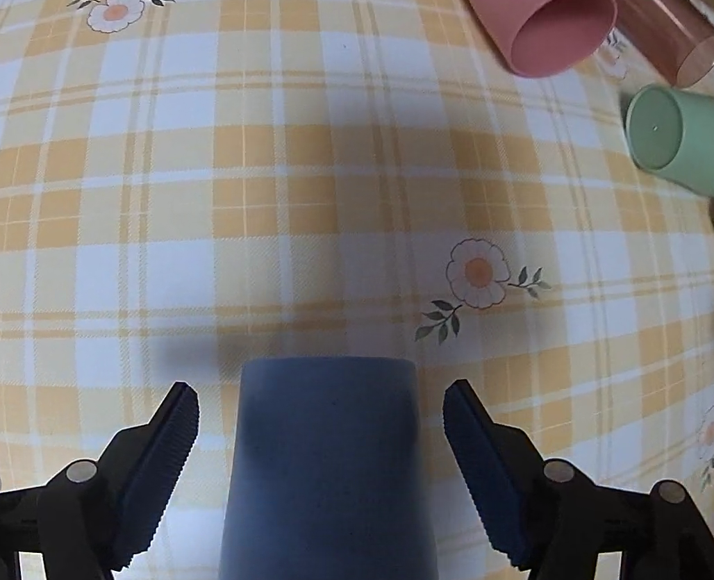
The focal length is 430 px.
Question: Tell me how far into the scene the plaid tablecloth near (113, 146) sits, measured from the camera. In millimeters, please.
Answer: Close to 143 mm.

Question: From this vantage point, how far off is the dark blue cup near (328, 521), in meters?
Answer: 0.094 m from the camera.

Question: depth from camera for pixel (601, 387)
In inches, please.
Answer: That's 7.0 in.

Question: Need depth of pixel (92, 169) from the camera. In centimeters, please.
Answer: Around 14.0 cm.

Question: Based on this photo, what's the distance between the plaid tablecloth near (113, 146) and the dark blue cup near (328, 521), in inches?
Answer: Approximately 6.0 in.

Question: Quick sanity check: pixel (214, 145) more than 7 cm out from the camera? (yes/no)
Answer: yes

